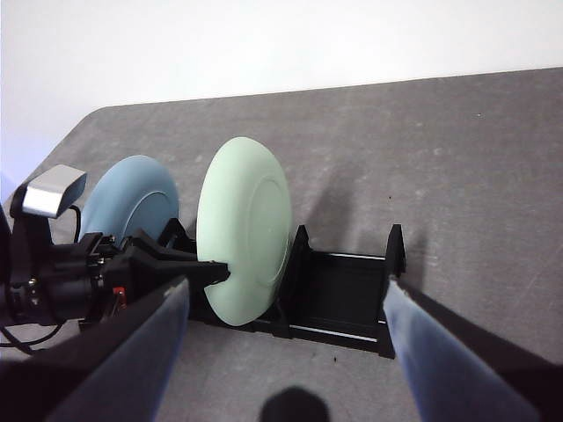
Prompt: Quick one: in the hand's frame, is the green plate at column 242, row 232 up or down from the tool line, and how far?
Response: 7.4 centimetres down

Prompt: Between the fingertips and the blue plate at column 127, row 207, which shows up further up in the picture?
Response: the blue plate at column 127, row 207

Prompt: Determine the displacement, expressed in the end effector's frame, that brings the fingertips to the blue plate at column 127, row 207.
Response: 17.7 centimetres left / 8.4 centimetres down / 29.6 centimetres forward

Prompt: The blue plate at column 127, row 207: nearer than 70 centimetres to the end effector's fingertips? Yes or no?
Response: yes

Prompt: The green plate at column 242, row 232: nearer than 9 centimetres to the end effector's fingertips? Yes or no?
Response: no

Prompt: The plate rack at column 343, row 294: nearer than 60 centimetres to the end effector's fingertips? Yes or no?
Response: yes

